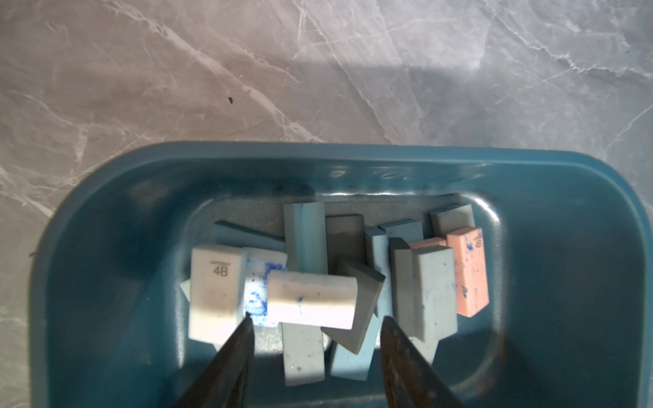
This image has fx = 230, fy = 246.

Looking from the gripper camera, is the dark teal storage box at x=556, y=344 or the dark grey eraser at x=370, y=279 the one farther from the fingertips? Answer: The dark teal storage box
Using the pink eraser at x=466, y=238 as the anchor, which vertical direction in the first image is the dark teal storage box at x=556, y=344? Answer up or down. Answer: Down
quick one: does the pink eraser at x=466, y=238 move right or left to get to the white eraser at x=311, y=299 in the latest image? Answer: Left
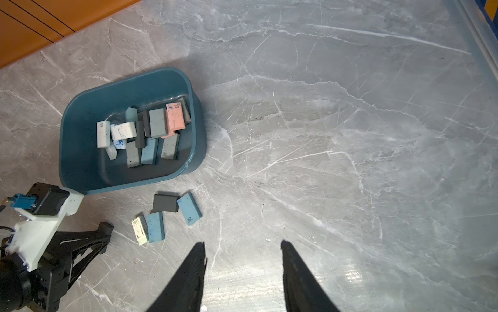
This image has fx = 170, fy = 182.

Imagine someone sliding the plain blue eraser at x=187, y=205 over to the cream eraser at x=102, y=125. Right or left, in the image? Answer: Left
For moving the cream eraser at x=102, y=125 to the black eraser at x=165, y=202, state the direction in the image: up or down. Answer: Down
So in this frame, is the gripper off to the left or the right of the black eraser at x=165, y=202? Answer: Right
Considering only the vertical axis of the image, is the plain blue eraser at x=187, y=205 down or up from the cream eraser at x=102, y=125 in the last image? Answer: Down
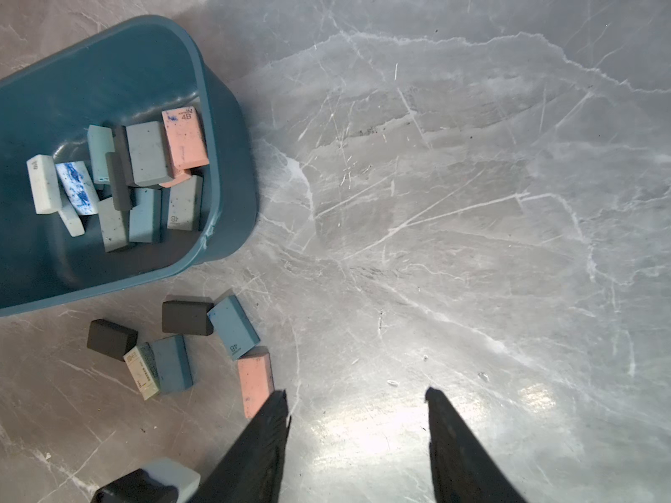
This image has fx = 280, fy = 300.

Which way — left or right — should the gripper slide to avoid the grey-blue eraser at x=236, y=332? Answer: Right
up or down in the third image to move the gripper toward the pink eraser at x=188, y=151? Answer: Up
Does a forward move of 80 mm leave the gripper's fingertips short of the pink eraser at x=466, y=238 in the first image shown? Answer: No
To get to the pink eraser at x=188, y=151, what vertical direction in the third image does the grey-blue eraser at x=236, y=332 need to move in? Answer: Up
